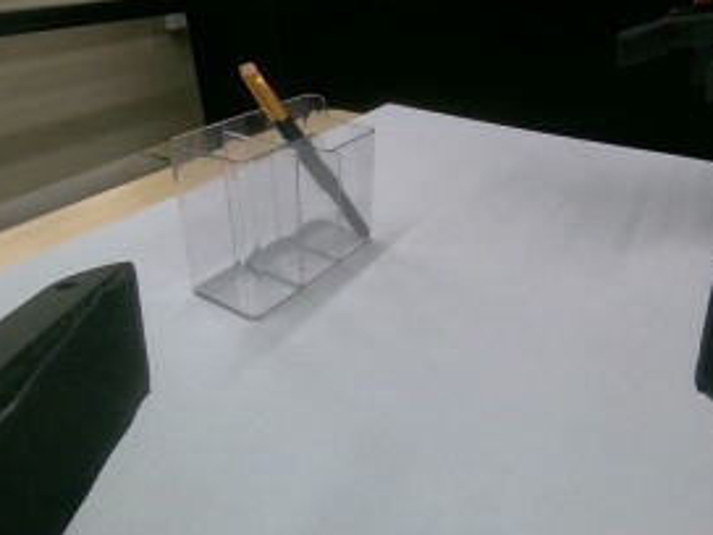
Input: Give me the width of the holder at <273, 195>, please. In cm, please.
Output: 12.7cm.
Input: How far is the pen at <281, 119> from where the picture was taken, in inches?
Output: 14.7in.
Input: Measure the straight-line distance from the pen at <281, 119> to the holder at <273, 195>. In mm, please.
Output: 80mm.
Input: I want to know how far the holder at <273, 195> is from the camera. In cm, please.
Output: 31.4cm.
